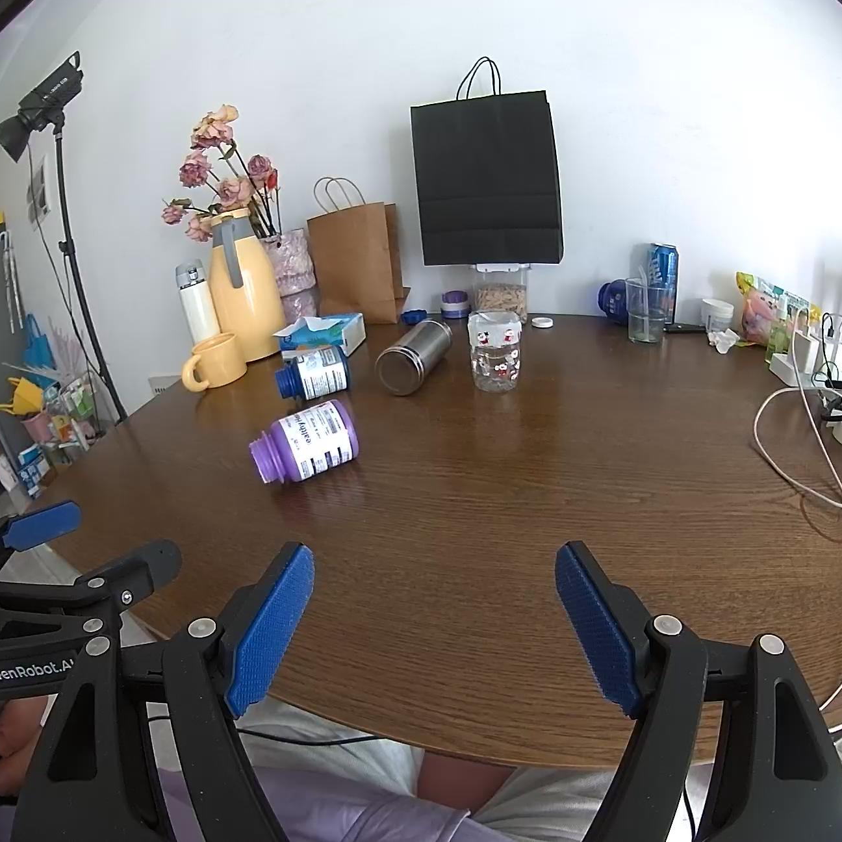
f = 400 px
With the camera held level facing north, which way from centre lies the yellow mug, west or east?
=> West.
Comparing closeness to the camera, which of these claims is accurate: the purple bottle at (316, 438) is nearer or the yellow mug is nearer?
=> The purple bottle is nearer.
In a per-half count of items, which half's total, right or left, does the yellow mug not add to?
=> Right.
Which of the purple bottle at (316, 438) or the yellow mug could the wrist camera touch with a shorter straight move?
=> The purple bottle.
